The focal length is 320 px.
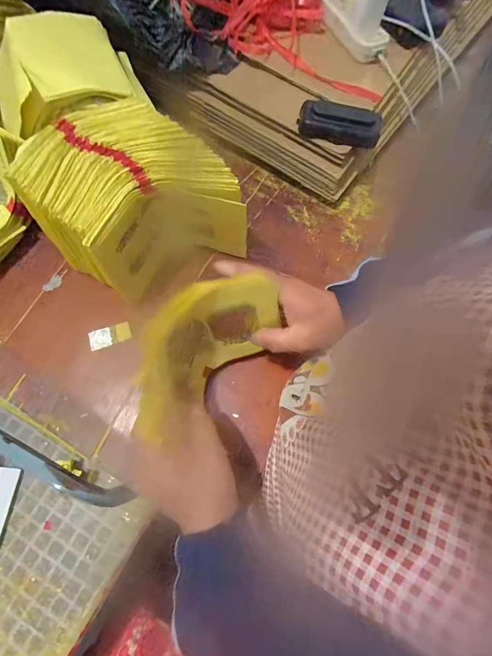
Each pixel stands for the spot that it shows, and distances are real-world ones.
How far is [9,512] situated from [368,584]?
67.0 cm

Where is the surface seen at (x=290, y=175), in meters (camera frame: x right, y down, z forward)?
(0.066, -0.224, 0.479)

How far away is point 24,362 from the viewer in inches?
15.86

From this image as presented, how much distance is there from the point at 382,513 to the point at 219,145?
1.744 ft

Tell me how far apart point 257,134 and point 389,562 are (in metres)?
0.506

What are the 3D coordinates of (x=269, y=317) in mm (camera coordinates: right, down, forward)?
(23, -10, 326)

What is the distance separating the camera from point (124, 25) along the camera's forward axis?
0.451 metres

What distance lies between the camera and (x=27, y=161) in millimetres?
345

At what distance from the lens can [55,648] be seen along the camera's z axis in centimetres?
49.6

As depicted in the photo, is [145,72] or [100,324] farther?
[145,72]

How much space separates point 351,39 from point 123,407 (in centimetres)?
61.0

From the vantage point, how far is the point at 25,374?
1.306 feet

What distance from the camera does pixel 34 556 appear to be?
539 millimetres

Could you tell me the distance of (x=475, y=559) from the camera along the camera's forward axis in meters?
0.118

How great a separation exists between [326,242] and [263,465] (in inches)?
12.33

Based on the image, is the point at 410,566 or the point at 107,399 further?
the point at 107,399

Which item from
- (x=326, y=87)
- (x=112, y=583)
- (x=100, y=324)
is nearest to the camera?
(x=100, y=324)

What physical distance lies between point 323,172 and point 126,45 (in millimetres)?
342

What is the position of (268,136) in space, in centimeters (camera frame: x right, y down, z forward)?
(3.2, -27.2, 46.3)

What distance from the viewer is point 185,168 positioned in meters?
0.341

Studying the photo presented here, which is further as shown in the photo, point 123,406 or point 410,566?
point 123,406

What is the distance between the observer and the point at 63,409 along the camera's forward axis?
0.385m

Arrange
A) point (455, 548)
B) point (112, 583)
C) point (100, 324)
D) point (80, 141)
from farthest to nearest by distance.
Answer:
point (112, 583) > point (100, 324) > point (80, 141) > point (455, 548)
